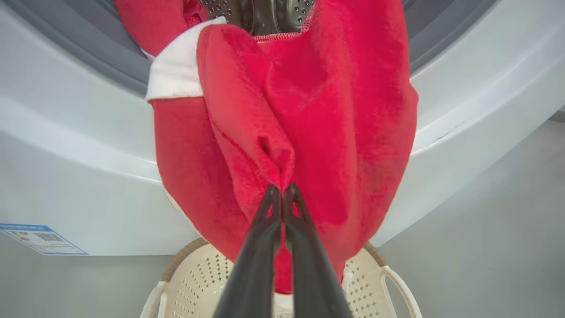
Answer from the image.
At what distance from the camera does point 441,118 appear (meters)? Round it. Approx. 0.20 meters
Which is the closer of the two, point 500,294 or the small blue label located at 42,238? The small blue label located at 42,238
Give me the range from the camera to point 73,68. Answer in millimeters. Approx. 140 millimeters
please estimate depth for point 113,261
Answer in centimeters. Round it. Approx. 35 centimeters
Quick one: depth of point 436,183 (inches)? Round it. Approx. 10 inches
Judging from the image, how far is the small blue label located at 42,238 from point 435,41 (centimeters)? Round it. Approx. 49 centimeters
